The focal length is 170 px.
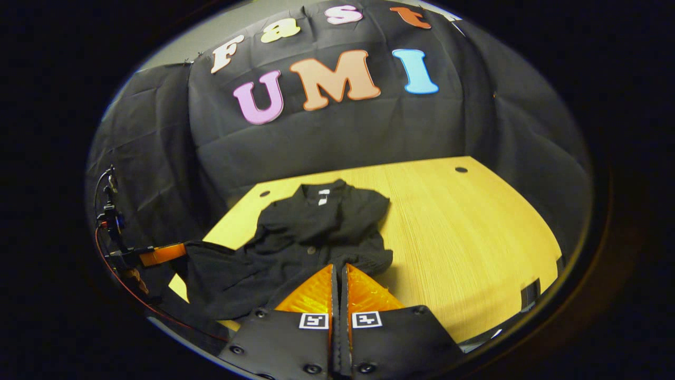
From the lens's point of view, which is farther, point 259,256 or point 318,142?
point 318,142

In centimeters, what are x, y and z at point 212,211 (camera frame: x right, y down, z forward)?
(-88.9, 4.3, 103.8)

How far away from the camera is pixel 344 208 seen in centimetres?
47.0

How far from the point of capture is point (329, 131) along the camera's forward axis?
2.419 ft

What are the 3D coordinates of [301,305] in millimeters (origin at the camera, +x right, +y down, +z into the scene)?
(-19, 67, 87)

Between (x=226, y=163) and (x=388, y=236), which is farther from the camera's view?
(x=226, y=163)

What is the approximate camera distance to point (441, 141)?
2.192ft

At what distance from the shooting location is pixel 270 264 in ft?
1.12

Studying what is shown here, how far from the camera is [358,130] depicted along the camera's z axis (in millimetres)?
717

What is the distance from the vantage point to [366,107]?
2.120 ft

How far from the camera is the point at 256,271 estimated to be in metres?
0.32

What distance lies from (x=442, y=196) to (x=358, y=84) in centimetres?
62.4

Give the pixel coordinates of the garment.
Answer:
[311,232]

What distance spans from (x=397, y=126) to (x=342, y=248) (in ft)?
2.16

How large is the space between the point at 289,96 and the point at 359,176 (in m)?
0.55

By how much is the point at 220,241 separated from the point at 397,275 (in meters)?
0.52

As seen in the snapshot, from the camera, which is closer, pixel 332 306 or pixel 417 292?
pixel 332 306

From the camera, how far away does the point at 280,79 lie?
23.01 inches
